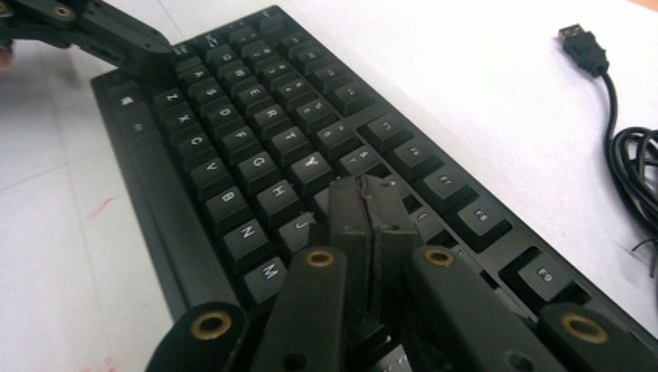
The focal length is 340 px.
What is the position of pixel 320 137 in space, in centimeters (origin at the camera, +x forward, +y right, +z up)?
(15.4, -0.4, 2.2)

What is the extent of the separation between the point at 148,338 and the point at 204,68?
0.138m

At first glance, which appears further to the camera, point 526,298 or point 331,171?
point 331,171

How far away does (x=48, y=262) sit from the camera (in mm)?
147

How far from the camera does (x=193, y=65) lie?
19.3 cm

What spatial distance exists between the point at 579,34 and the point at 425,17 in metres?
0.098

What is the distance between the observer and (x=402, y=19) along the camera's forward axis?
0.243 meters

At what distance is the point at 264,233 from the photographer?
13.1 cm

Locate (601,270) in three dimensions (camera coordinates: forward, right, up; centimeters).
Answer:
(13.7, 11.2, -3.5)

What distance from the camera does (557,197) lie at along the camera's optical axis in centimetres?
15.7

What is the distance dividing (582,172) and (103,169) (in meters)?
0.243

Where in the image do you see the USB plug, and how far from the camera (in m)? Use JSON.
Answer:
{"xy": [579, 39], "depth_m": 0.212}

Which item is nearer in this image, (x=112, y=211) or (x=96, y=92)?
(x=112, y=211)

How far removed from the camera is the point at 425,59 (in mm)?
216

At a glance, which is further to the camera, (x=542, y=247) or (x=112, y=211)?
(x=112, y=211)

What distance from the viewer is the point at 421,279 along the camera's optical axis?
6.6 cm

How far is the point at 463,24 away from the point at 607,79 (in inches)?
3.76

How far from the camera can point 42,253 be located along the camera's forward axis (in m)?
0.149
